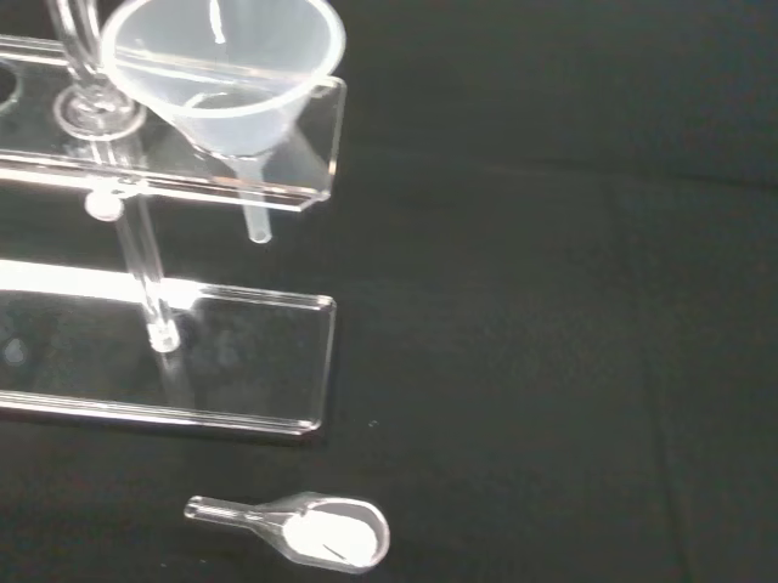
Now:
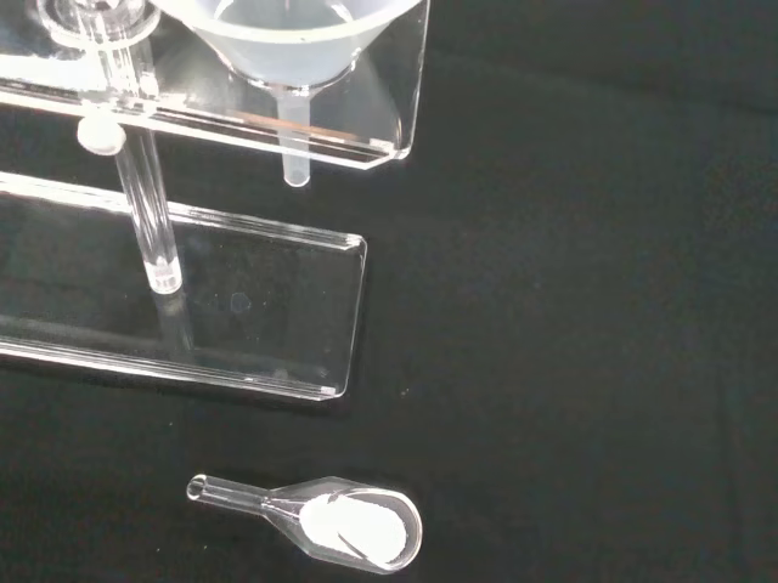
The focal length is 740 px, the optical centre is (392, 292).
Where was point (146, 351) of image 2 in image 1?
[150, 400]
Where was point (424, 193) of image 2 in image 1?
[386, 260]
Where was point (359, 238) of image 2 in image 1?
[328, 299]
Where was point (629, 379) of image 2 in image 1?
[571, 402]
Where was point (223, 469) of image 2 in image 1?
[216, 494]
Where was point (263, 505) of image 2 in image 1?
[249, 519]
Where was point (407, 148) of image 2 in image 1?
[326, 192]
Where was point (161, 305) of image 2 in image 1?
[161, 362]
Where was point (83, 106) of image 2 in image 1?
[89, 179]
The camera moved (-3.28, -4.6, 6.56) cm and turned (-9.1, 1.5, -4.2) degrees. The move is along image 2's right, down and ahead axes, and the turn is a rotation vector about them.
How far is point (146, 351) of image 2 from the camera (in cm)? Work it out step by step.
Same point in image 1: (150, 400)
Lens distortion: small
Corrected for the turn = (150, 400) rotated by (9.1, -1.5, 4.2) degrees = (128, 264)
Disparity in y = 264 - 351 = -87 px
Pixels from centre = 264 - 292 = -28 px
Depth = (focal length * move down - pixels from centre * move ahead) / disparity = (740 * (-4.6) - (-28) * 6.56) / (-87) = (-3404 - (-183.68)) / (-87) = -3220.32 / (-87) = 37.0 cm
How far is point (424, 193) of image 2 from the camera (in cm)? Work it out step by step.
Same point in image 1: (386, 260)
Lens distortion: small
Corrected for the turn = (386, 260) rotated by (9.1, -1.5, 4.2) degrees = (373, 139)
Disparity in y = 139 - 193 = -54 px
Pixels from centre = 139 - 292 = -153 px
Depth = (focal length * move down - pixels from centre * move ahead) / disparity = (740 * (-4.6) - (-153) * 6.56) / (-54) = (-3404 - (-1003.68)) / (-54) = -2400.32 / (-54) = 44.5 cm
